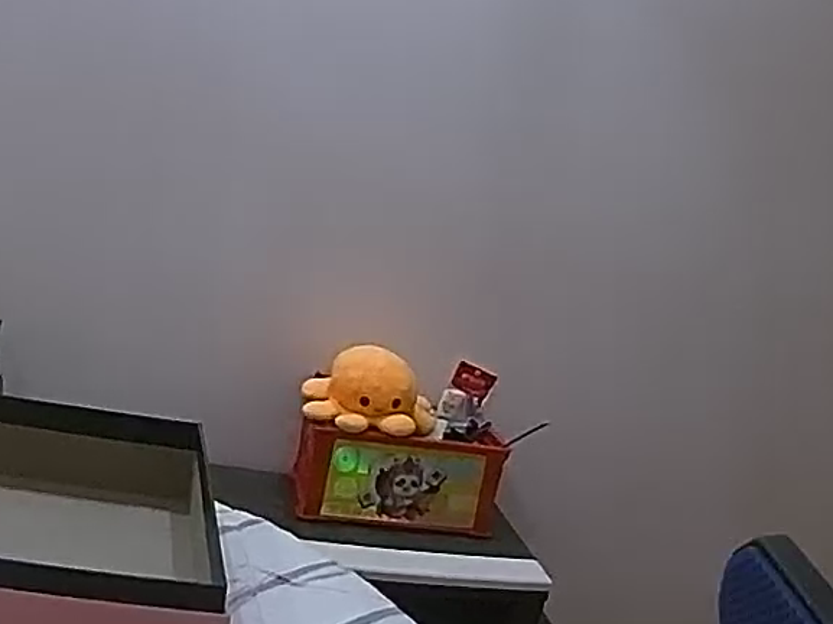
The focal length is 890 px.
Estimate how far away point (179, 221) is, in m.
1.507
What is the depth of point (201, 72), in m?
1.475
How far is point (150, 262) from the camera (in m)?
1.510
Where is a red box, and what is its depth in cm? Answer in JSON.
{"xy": [371, 477], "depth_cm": 138.9}
